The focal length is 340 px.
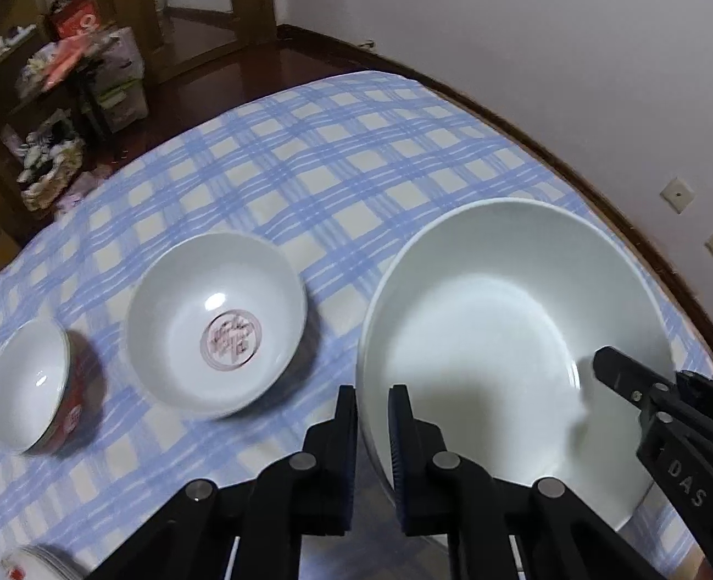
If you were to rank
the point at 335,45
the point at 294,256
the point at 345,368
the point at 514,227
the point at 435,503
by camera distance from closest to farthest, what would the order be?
the point at 435,503, the point at 514,227, the point at 345,368, the point at 294,256, the point at 335,45

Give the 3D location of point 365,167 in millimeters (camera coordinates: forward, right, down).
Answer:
(291, 7, -110)

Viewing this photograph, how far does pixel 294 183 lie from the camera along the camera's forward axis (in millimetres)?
279

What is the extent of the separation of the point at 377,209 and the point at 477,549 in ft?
0.805

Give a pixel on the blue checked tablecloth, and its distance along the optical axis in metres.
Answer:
(323, 170), 0.288 metres

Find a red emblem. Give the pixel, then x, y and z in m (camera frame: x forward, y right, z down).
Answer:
(216, 325), at (0.218, -0.097, 0.023)

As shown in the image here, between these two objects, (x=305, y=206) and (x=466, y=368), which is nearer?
(x=466, y=368)

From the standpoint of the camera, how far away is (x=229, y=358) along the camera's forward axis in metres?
0.209

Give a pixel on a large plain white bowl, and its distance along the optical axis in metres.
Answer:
(510,335), 0.171 metres

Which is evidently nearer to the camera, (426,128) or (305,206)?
(305,206)

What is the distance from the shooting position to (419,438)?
0.283 feet

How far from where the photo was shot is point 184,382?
0.192 m

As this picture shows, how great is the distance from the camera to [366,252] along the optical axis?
0.244 meters

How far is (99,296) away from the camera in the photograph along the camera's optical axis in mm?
230

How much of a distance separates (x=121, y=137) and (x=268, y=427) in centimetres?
152.0

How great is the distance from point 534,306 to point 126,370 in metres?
0.275

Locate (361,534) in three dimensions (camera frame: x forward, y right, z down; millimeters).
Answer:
(157, 1, 139)

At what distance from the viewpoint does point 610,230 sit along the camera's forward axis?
11.39 inches

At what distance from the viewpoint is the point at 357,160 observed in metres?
0.297

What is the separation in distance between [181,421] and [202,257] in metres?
0.107
